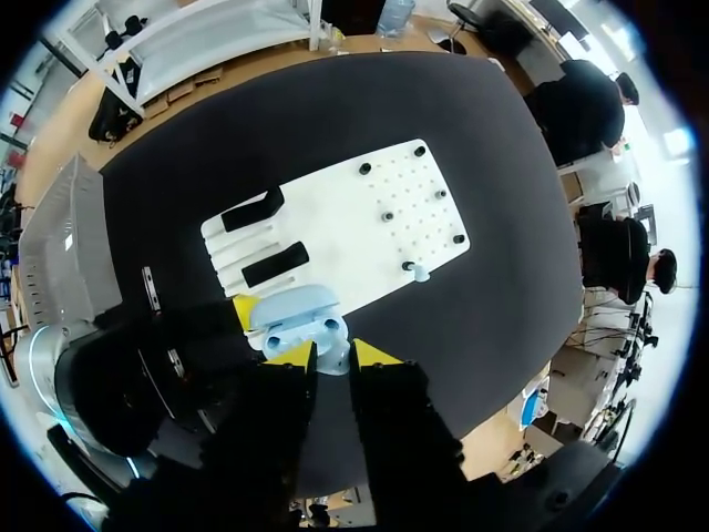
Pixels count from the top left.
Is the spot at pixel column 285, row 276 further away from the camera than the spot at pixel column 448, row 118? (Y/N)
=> N.
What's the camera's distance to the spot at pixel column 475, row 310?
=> The depth is 28.4 centimeters.
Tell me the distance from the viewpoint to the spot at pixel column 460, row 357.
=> The depth is 28.1 centimeters.
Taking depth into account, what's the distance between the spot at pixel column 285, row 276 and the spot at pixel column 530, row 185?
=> About 43.6 centimeters.
